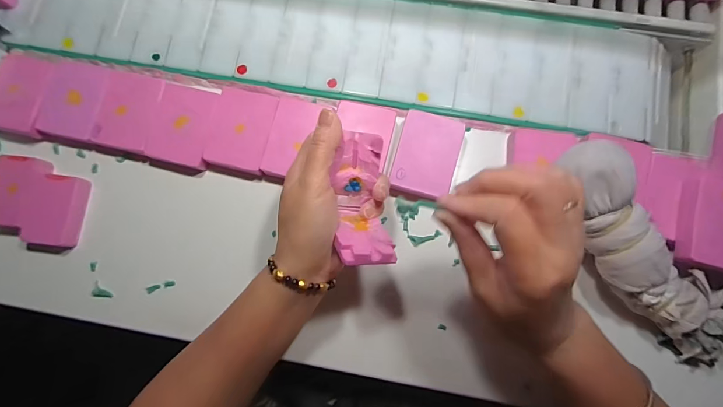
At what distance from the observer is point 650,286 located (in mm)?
296

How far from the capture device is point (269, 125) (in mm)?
357

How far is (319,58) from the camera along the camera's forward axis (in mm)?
380

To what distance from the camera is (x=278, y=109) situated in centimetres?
36.2

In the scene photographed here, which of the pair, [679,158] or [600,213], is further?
[679,158]

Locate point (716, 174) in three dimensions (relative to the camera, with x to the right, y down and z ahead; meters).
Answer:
(0.330, -0.027, 0.339)

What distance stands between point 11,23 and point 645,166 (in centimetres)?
66.8

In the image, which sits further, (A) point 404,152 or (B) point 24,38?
(B) point 24,38

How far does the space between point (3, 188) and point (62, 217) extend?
2.68 inches

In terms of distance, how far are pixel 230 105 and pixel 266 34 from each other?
0.298ft

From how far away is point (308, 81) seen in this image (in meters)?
0.376

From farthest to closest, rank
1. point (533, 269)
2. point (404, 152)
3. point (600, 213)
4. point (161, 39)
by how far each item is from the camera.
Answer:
point (161, 39) → point (404, 152) → point (600, 213) → point (533, 269)

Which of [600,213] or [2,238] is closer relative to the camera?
[600,213]

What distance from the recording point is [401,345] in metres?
0.341

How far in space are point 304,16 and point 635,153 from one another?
35.8cm

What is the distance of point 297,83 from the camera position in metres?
0.377

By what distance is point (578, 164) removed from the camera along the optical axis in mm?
285

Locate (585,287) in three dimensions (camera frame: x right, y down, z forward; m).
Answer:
(0.210, 0.079, 0.343)

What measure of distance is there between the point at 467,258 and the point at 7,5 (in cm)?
53.8

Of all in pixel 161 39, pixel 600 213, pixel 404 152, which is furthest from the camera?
pixel 161 39

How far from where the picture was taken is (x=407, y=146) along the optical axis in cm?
35.1

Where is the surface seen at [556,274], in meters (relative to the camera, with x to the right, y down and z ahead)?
(0.105, 0.038, 0.196)

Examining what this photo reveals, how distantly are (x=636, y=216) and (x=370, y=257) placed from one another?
8.42 inches
